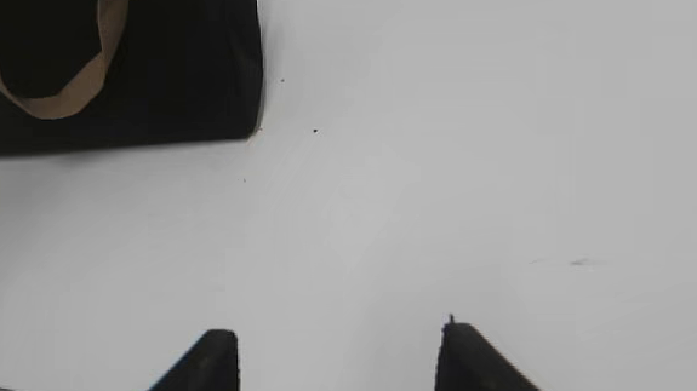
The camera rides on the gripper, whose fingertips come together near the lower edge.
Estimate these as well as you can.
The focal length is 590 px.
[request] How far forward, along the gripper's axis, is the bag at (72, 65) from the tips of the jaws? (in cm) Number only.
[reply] 33.9
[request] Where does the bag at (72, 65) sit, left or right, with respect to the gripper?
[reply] left
